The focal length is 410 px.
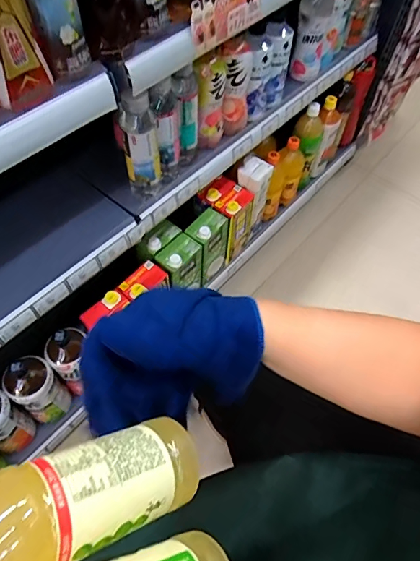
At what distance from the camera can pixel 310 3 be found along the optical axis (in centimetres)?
86.7

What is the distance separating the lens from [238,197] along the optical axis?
988 millimetres

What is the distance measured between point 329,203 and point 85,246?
99.4cm

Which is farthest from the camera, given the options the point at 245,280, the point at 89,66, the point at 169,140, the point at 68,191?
the point at 245,280

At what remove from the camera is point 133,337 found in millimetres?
311

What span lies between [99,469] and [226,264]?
87.0 cm

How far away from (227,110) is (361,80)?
59.7 centimetres

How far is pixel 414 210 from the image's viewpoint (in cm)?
158.0

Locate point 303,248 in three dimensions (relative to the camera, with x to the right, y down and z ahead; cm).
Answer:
(42.2, -14.5, 186.2)

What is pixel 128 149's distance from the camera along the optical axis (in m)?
0.662

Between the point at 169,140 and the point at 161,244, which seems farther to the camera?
the point at 161,244

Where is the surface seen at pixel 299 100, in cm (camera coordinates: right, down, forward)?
(20.8, -42.0, 96.3)

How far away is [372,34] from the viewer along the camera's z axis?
109.8 centimetres

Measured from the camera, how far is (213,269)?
3.440 feet

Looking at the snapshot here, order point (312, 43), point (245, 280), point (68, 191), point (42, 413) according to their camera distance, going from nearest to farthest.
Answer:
1. point (42, 413)
2. point (312, 43)
3. point (68, 191)
4. point (245, 280)

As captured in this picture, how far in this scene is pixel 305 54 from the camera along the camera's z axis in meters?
0.936

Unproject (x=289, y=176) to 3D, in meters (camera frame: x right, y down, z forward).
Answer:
(0.222, -0.288, 1.148)

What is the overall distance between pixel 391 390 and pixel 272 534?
0.209 meters

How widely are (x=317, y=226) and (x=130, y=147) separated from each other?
49.09 inches

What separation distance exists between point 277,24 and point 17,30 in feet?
1.854

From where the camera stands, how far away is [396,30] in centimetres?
112.5

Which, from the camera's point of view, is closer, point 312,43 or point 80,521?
point 80,521

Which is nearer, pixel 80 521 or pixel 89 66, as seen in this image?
pixel 80 521
